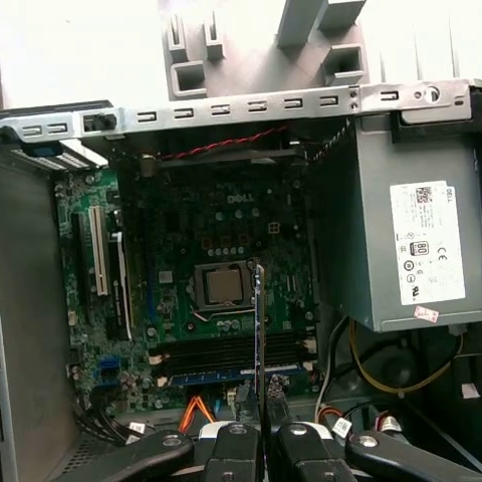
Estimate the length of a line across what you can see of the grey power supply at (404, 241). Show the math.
Actual size ≈ 11.8 cm
Edges: (394, 144), (414, 326)
Size in pixels = √((414 − 394)² + (326 − 144)²) = 183 px
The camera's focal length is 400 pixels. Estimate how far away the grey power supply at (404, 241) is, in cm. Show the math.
Depth = focal length × actual size ÷ size in pixels = 400 × 11.8 ÷ 183 = 25.8 cm
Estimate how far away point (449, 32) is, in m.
0.410
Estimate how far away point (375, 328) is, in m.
0.255
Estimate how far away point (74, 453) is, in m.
0.361
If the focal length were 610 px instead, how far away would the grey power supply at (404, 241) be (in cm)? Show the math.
Depth = focal length × actual size ÷ size in pixels = 610 × 11.8 ÷ 183 = 39.3 cm
